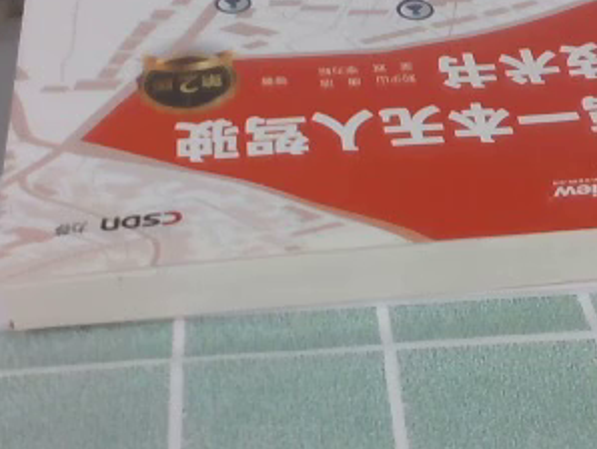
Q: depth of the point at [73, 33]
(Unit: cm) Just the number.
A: 35.4
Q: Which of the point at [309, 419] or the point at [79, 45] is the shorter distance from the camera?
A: point at [309, 419]
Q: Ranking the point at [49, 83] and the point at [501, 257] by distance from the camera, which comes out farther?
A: point at [49, 83]
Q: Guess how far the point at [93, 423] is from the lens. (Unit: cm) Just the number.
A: 27.6
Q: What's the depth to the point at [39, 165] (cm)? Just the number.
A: 31.2
